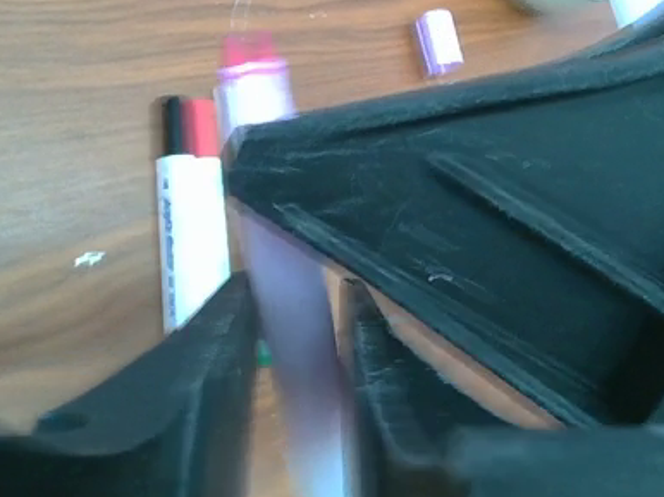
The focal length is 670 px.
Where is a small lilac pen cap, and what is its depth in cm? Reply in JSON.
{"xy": [436, 30], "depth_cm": 45.7}
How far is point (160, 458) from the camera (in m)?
0.066
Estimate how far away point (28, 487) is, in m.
0.044
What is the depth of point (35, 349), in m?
0.258
